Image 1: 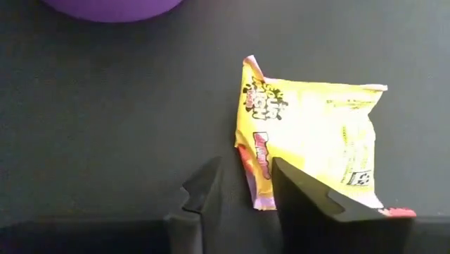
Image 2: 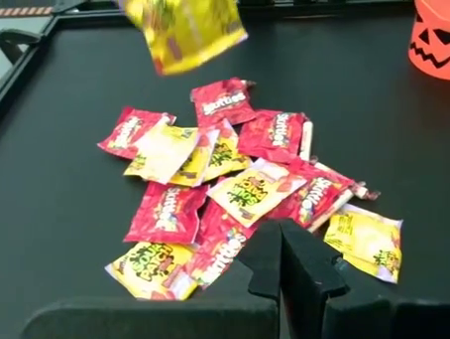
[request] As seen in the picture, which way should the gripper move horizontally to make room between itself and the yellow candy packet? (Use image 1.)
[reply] Left
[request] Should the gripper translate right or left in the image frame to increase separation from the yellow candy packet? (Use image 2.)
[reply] Right
